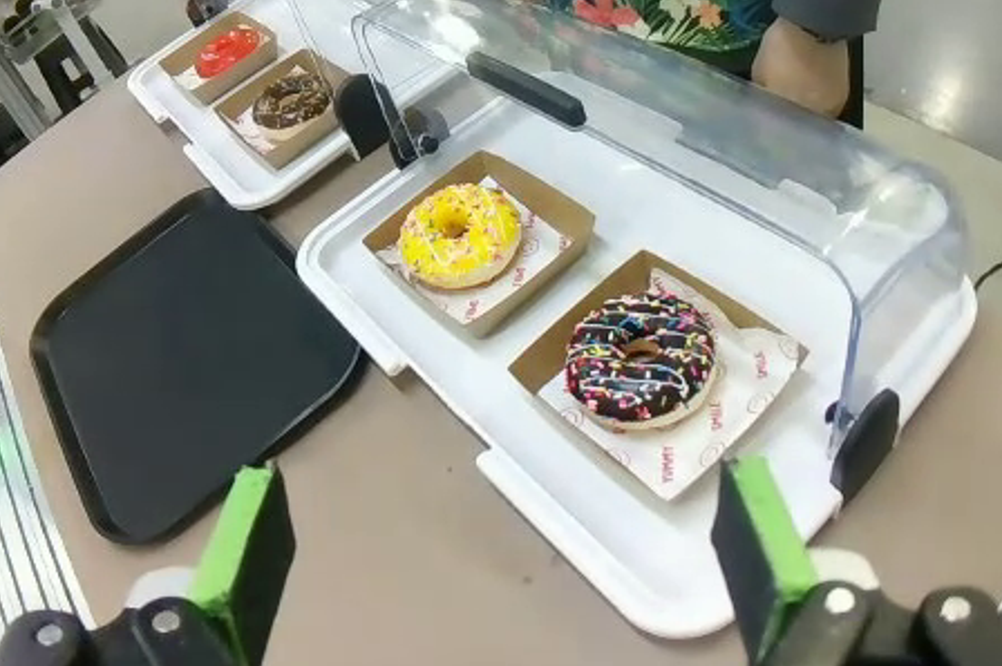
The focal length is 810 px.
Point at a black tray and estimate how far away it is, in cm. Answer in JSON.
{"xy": [188, 354], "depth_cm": 65.4}
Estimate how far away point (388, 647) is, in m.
0.431
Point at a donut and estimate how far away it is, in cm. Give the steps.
Position in the image: (640, 365)
Edges: (566, 360), (714, 360)
Span in pixels = 714 − 566 = 148 px
Physical span ≈ 9.1 cm
Depth = focal length × physical span ÷ span in pixels = 810 × 9.1 ÷ 148 = 49.8 cm
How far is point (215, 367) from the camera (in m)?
0.632
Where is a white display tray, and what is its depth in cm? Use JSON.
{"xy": [640, 548], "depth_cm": 42.7}
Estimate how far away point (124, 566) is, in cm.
51.5
